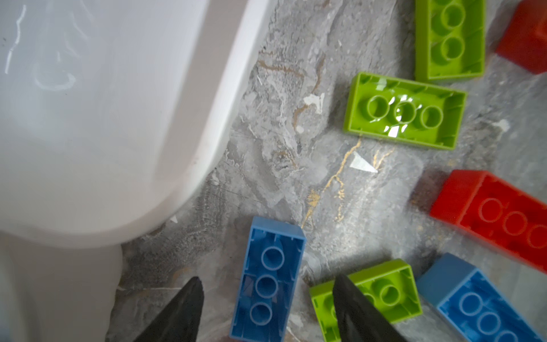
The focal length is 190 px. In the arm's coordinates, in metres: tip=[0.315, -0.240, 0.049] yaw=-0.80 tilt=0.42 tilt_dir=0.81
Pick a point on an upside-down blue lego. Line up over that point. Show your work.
Upside-down blue lego: at (268, 281)
Going straight down, the gripper lands at: (268, 269)
Gap right in the picture ≈ -0.001 m
Gap up in the picture ≈ -0.011 m
Picture right, in the arm's axes = (cos(yaw), sin(yaw)) = (cos(-0.80), sin(-0.80)) = (0.697, -0.717)
Picture up, in the arm's axes = (-sin(yaw), cos(yaw)) = (0.717, 0.697)
Move = gap right × picture right + gap up × picture up = -0.001 × (0.697, -0.717) + (-0.011) × (0.717, 0.697) = (-0.009, -0.007) m
New position = tip + move = (0.315, -0.240) + (-0.009, -0.007) = (0.306, -0.247) m
Distance to move = √((-0.009)² + (-0.007)²) = 0.011 m
Already lined up (within 0.02 m)? 0.011 < 0.02, so yes
